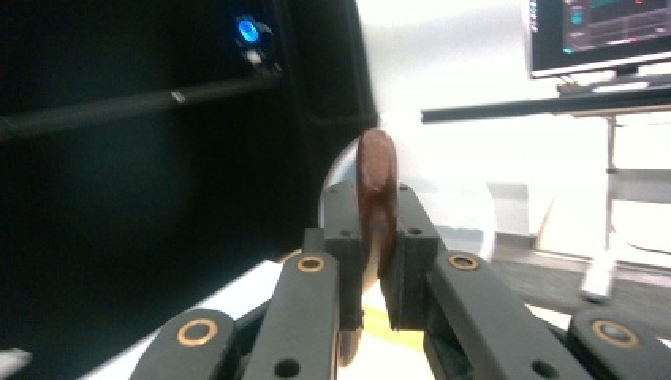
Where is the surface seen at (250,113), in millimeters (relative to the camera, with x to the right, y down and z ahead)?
(-339, -308, 1389)

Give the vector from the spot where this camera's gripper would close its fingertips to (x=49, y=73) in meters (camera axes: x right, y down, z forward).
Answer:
(-0.765, -0.314, 0.793)

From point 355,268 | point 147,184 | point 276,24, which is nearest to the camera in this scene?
point 355,268

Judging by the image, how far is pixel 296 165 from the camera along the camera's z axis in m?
1.521

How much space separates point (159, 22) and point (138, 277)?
0.825 m

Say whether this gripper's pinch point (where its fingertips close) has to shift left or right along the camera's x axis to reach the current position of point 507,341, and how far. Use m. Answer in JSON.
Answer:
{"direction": "right", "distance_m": 0.017}

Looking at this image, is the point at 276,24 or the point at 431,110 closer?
the point at 431,110

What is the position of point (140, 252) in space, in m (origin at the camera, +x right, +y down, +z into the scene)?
(-0.630, 0.204, 1.107)

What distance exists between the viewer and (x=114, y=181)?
104.0 cm

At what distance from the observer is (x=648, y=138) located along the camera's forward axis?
139.7 centimetres

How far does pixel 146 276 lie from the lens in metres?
1.124

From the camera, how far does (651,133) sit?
138.4 cm

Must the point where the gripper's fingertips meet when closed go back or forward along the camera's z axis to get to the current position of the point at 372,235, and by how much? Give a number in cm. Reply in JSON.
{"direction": "back", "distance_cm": 3.1}

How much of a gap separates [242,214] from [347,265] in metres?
1.362

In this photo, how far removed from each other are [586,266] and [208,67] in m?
1.831

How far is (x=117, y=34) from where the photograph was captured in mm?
1016

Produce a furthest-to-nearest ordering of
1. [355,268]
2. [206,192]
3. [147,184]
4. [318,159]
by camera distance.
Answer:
[318,159]
[206,192]
[147,184]
[355,268]

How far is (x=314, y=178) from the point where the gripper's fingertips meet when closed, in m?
1.429

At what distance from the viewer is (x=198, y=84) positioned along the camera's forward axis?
1210 millimetres

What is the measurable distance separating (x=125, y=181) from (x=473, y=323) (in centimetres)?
121.3

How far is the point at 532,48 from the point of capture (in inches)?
42.48

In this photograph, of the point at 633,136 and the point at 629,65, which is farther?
the point at 633,136

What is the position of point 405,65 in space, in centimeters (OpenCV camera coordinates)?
(33.1, -57.7, 160.1)

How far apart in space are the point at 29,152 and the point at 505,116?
134.4cm

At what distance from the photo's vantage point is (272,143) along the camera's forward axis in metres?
1.483

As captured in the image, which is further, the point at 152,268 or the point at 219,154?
the point at 219,154

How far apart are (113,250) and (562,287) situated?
1733mm
